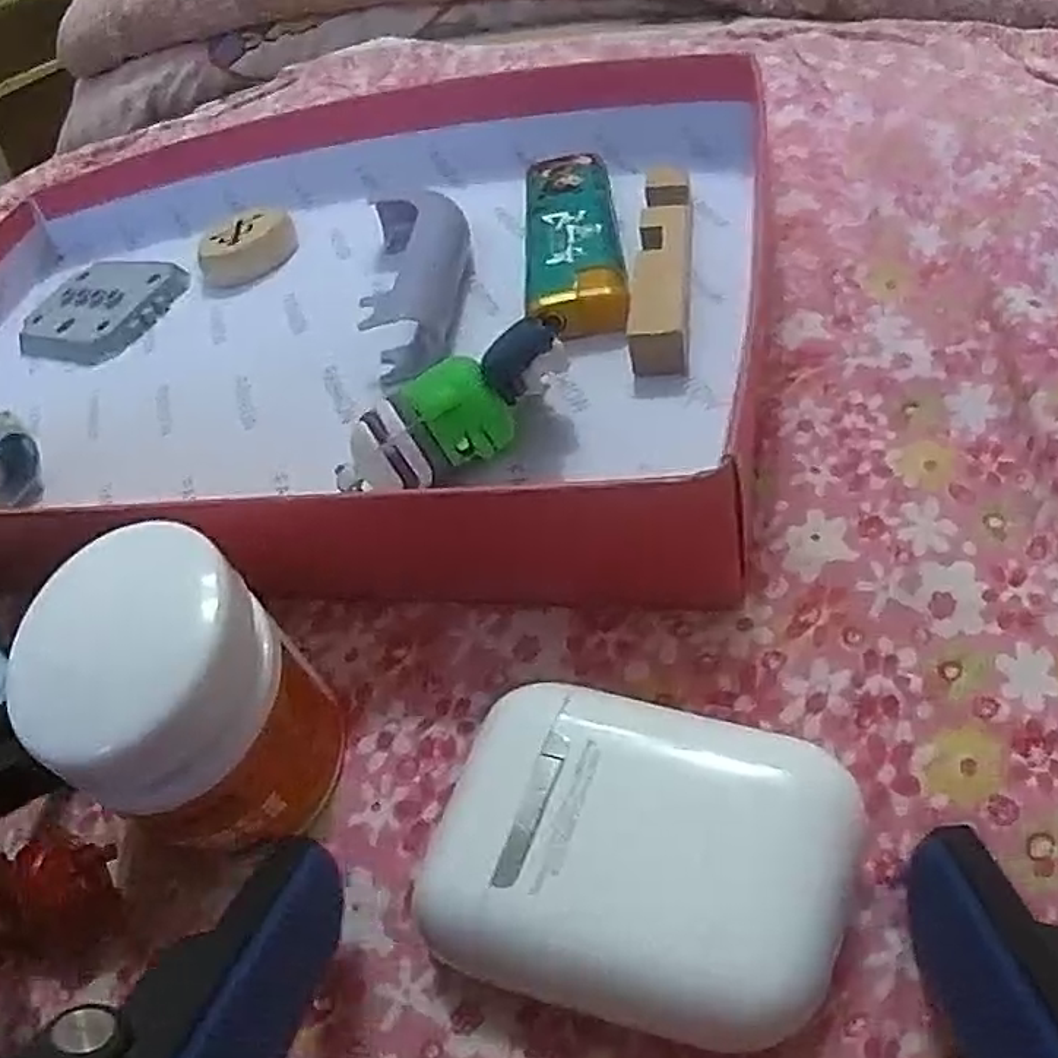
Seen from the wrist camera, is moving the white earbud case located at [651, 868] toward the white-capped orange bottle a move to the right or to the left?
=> Left.
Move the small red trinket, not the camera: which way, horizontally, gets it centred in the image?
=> Right.
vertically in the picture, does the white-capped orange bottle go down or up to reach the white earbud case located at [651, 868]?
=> Down.
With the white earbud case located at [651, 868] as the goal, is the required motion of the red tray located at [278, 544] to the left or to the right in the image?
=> Right.
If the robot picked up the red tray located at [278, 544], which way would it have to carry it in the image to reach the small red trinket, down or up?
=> Down.
